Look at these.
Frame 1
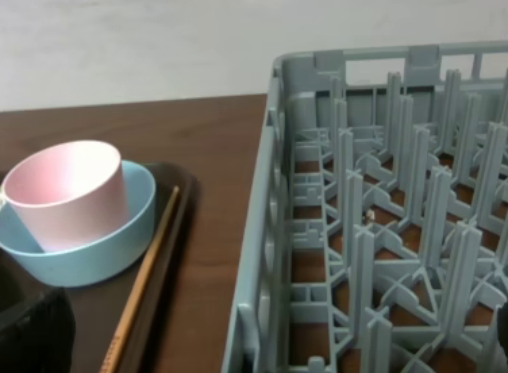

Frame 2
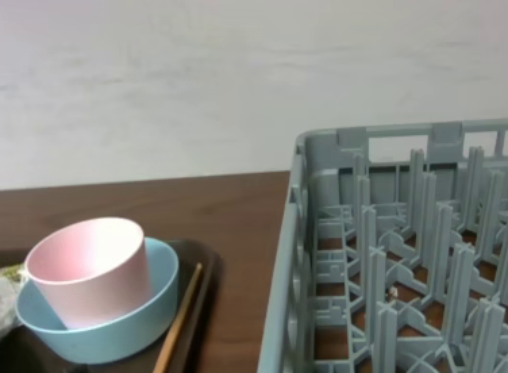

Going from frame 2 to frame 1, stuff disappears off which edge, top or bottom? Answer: top
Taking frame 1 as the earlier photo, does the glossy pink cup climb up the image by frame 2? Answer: no
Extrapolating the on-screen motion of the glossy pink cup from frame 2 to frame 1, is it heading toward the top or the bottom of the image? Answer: the top
